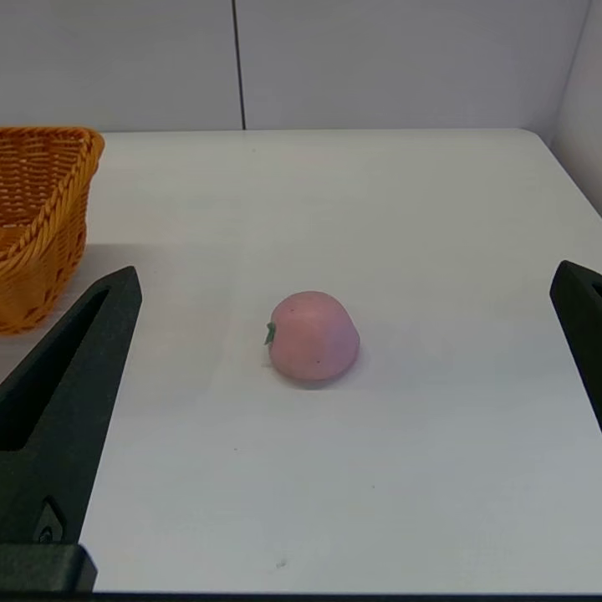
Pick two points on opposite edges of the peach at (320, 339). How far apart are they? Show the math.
Real size ~ 6.1 cm
Endpoints: (267, 339), (359, 339)
Apparent size = 359 - 267 = 92 px
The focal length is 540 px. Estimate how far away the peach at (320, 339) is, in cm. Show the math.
Depth = focal length * real size / apparent size = 540 * 6.1 / 92 = 35.8 cm
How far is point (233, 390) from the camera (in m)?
0.37
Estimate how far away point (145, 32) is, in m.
0.63
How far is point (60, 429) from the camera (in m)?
0.08
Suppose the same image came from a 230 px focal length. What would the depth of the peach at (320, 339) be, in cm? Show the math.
Depth = focal length * real size / apparent size = 230 * 6.1 / 92 = 15.2 cm
